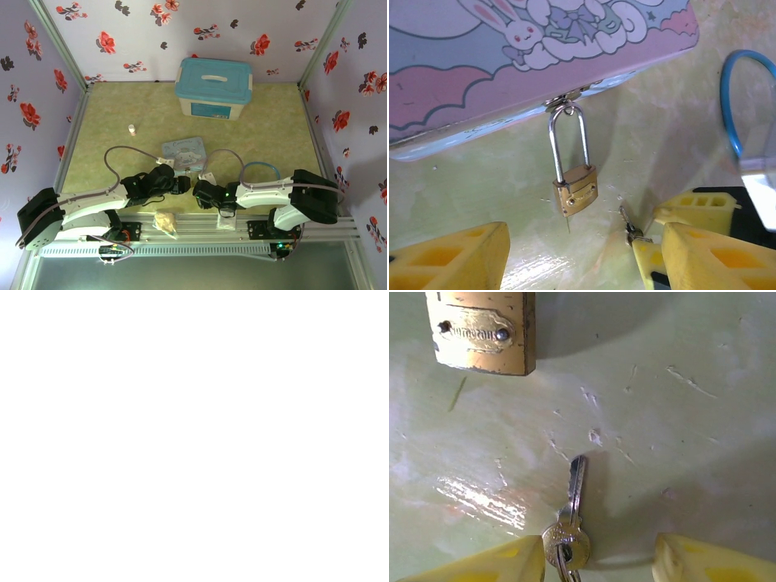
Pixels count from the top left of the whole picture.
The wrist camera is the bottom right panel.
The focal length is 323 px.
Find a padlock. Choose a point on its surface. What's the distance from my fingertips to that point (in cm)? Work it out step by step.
Where the fingertips would meet: at (601, 549), depth: about 9.3 cm
Padlock: at (481, 324), depth: about 8.6 cm
Ahead = object depth - fingertip depth = 8.6 - 9.3 = -0.7 cm
Right of the fingertips: about -3.2 cm
Down from the fingertips: about -6.3 cm
Total distance = sqrt(ahead^2 + right^2 + down^2) = sqrt((-0.7)^2 + (-3.2)^2 + (-6.3)^2) = 7.1 cm
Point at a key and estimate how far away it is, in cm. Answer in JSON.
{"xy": [569, 518], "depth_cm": 9.6}
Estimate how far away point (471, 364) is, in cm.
9.2
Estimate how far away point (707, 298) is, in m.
0.093
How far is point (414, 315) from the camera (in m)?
0.109
